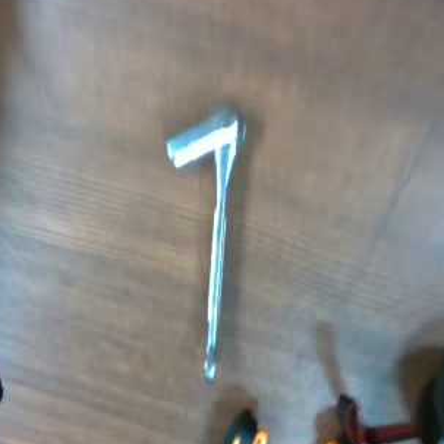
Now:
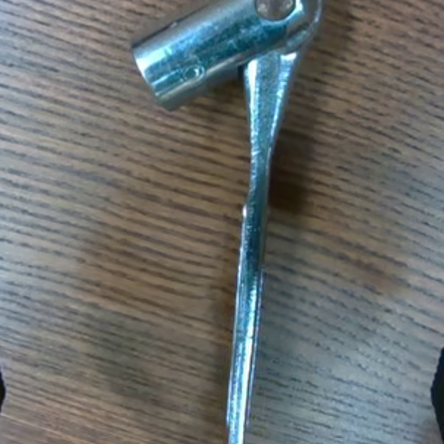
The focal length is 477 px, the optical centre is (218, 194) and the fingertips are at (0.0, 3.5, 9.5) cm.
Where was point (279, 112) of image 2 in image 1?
[230, 171]
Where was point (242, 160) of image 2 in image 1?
[214, 192]
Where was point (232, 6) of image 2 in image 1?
[208, 127]
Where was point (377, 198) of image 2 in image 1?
[280, 207]
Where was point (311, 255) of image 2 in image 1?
[250, 233]
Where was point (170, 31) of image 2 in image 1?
[182, 137]
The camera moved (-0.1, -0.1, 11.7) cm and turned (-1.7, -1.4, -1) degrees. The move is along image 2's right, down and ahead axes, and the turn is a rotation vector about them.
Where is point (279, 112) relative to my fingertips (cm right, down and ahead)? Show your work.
Match in image 1: (230, 171)
Lens distortion: small
Without the rotation = (230, 171) rotated by (1.7, 1.4, 1) degrees = (242, 157)
Parallax in y = 157 - 112 = 45 px
Pixels from centre = 157 - 194 = -37 px
Depth = (focal length * move down - pixels from centre * move ahead) / parallax = (477 * (-0.1) - (-37) * 11.7) / 45 = (-47.7 - (-432.9)) / 45 = 385.2 / 45 = 8.6 cm
Right of the camera = (x - centre x) * depth / focal length = (279 - 218) * 8.6 / 477 = 1.1 cm
Down from the camera = (y - centre y) * depth / focal length = (112 - 194) * 8.6 / 477 = -1.5 cm
Offset = (right, down, depth) - fingertips = (1.1, -1.5, 8.6) - (0.0, 3.5, 9.5) = (1.1, -5.0, -0.9) cm
Between the fingers? no
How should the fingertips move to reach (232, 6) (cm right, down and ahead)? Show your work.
Match in image 1: (208, 127)
Lens distortion: small
Without the rotation = (208, 127) rotated by (1.7, 1.4, 1) degrees = (221, 112)
Parallax in y = 112 - 6 = 106 px
Pixels from centre = 112 - 194 = -82 px
Depth = (focal length * move down - pixels from centre * move ahead) / parallax = (477 * (-0.1) - (-82) * 11.7) / 106 = (-47.7 - (-959.4)) / 106 = 911.7 / 106 = 8.6 cm
Right of the camera = (x - centre x) * depth / focal length = (232 - 218) * 8.6 / 477 = 0.3 cm
Down from the camera = (y - centre y) * depth / focal length = (6 - 194) * 8.6 / 477 = -3.4 cm
Offset = (right, down, depth) - fingertips = (0.3, -3.4, 8.6) - (0.0, 3.5, 9.5) = (0.3, -6.9, -0.9) cm
Between the fingers? no
